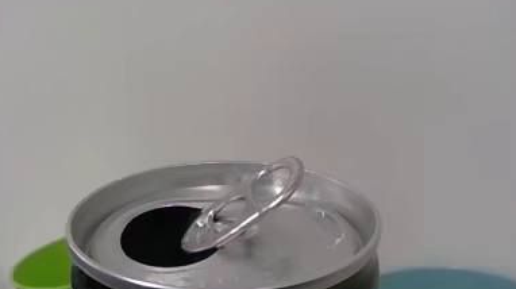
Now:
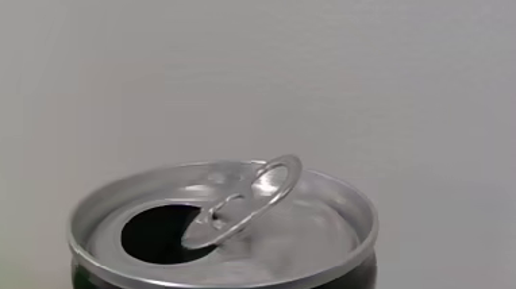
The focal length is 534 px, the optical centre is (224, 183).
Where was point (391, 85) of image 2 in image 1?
[472, 84]
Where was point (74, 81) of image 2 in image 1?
[274, 104]
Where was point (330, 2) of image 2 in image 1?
[435, 43]
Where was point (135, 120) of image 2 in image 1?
[315, 123]
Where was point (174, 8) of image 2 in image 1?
[343, 55]
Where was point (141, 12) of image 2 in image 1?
[321, 59]
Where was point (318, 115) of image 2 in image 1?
[431, 106]
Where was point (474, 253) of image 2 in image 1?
out of view
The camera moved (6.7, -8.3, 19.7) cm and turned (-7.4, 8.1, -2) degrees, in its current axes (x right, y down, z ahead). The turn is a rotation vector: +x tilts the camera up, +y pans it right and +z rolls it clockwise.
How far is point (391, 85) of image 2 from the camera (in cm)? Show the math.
Match in image 1: (472, 84)
Lens distortion: small
Without the rotation = (472, 84) rotated by (7.4, -8.1, 2) degrees = (396, 25)
Shift in y = 25 − 85 = -60 px
Pixels from centre = 25 − 183 = -158 px
Depth = (focal length × move down − pixels from centre × move ahead) / shift = (534 × (-8.3) − (-158) × 19.7) / (-60) = (-4432.2 − (-3112.6)) / (-60) = -1319.6 / (-60) = 22.0 cm
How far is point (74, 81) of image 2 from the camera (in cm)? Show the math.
Match in image 1: (274, 104)
Lens distortion: small
Without the rotation = (274, 104) rotated by (7.4, -8.1, 2) degrees = (203, 33)
Shift in x = 203 − 74 = 129 px
Pixels from centre = 203 − 224 = -21 px
Depth = (focal length × move right − pixels from centre × move ahead) / shift = (534 × 6.7 − (-21) × 19.7) / 129 = (3577.8 − (-413.7)) / 129 = 3991.5 / 129 = 30.9 cm
